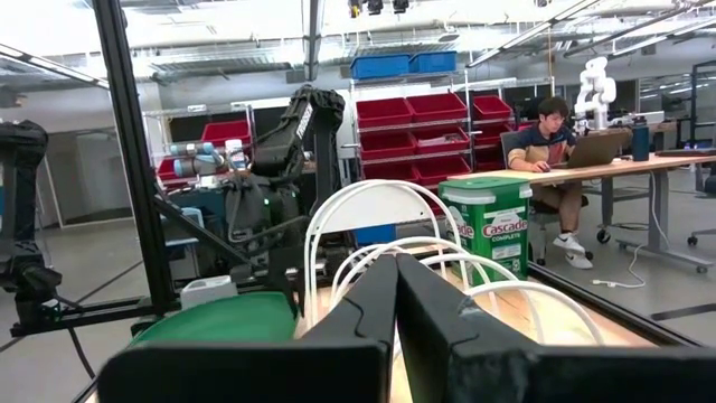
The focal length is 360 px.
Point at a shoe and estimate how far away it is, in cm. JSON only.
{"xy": [565, 241], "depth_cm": 282.5}
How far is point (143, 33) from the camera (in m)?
4.223
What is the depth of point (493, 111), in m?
3.977
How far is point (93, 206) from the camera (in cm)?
462.9
